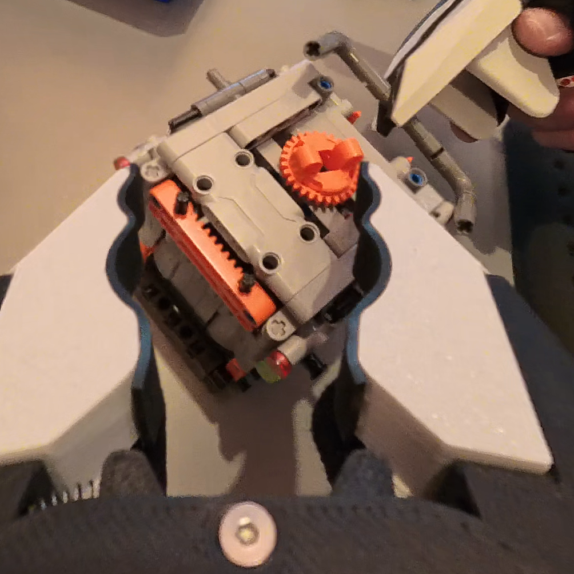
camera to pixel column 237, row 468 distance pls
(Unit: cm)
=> 22.0 cm.
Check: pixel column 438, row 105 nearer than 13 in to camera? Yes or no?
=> yes
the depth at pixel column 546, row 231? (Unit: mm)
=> Approximately 297 mm.
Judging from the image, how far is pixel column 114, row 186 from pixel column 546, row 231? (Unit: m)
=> That's roughly 0.276 m.
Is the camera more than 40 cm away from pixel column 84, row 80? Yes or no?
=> no
